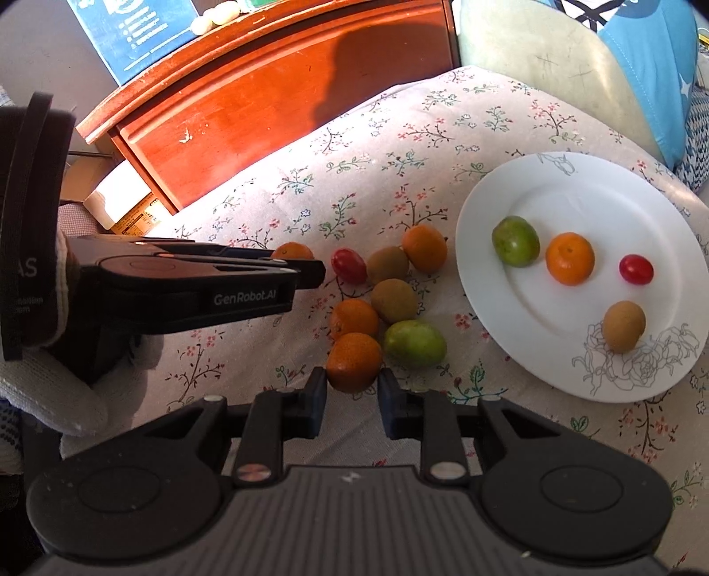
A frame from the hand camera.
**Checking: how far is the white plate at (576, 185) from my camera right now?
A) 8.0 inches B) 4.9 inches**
A) 8.0 inches

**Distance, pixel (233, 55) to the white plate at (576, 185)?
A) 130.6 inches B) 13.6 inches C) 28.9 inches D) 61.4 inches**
B) 13.6 inches

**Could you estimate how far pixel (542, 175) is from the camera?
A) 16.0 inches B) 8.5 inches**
B) 8.5 inches

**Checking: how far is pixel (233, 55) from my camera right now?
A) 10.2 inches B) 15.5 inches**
A) 10.2 inches

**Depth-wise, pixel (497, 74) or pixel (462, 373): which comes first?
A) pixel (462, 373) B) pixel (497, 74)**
A) pixel (462, 373)

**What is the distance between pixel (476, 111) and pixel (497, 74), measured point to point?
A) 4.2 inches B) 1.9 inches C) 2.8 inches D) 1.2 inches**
A) 4.2 inches

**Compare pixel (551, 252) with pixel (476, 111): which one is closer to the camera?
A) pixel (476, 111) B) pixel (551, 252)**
B) pixel (551, 252)

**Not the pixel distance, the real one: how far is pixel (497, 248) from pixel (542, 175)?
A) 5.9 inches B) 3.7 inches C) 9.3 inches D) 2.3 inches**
B) 3.7 inches

